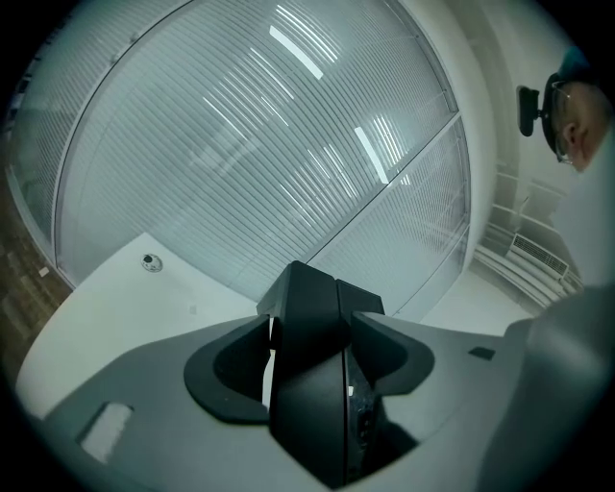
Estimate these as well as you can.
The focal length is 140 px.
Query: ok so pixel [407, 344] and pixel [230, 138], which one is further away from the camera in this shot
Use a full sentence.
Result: For pixel [407, 344] versus pixel [230, 138], the deeper object is pixel [230, 138].
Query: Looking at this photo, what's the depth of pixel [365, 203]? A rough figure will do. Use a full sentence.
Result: Pixel [365, 203] is at a depth of 56cm.
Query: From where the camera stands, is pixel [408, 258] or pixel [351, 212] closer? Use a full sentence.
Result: In this photo, of pixel [408, 258] and pixel [351, 212], the one closer to the camera is pixel [351, 212].
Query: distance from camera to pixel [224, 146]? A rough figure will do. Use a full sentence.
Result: Pixel [224, 146] has a depth from the camera of 33cm.
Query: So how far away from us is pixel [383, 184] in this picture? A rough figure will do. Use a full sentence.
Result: From where the picture was taken, pixel [383, 184] is about 55cm away.
